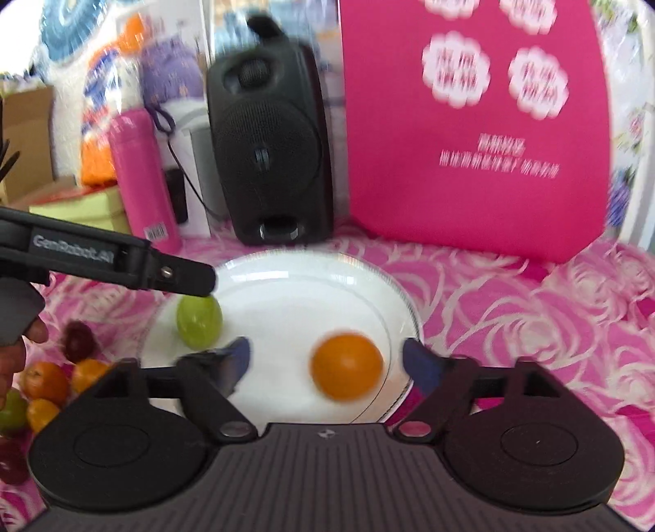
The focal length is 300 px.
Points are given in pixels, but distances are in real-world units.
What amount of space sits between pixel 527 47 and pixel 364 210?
250 millimetres

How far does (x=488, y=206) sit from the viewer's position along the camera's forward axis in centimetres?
27.0

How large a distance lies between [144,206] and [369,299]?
0.285 metres

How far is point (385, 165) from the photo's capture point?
27.8cm

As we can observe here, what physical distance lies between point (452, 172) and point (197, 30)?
16.05 inches

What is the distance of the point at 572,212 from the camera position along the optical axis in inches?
9.37

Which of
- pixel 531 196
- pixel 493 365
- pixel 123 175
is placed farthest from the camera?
pixel 123 175

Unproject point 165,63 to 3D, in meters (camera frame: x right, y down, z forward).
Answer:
(-0.256, -0.320, 0.352)

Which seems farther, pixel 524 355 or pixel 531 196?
pixel 531 196

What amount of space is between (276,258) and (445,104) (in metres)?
0.217

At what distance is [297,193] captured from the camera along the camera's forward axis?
305mm

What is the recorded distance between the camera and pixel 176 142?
0.327m

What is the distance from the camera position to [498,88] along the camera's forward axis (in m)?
0.221

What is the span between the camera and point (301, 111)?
26.4 cm

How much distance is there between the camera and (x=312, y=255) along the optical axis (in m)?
0.276

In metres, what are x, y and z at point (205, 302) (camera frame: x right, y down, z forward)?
(-0.091, 0.028, 0.215)

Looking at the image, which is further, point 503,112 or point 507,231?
point 507,231

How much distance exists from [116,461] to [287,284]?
0.774 ft

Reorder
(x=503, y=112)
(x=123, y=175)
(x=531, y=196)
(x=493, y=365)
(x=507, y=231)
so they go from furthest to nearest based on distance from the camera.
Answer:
(x=123, y=175), (x=507, y=231), (x=531, y=196), (x=503, y=112), (x=493, y=365)

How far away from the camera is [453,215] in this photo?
28.4 centimetres

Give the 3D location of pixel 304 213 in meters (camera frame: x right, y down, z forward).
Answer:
(-0.024, -0.055, 0.318)

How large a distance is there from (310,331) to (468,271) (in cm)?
15.9

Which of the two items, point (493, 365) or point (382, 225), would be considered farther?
point (382, 225)
